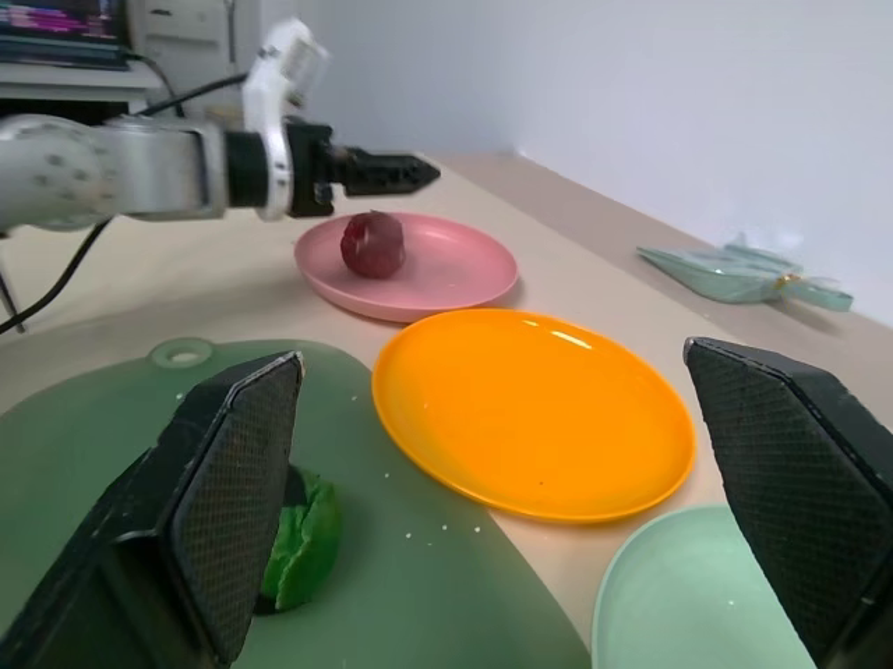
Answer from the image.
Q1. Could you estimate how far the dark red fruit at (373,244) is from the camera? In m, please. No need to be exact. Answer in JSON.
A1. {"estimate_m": 0.45}

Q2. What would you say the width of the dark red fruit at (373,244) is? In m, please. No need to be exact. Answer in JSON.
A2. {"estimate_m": 0.05}

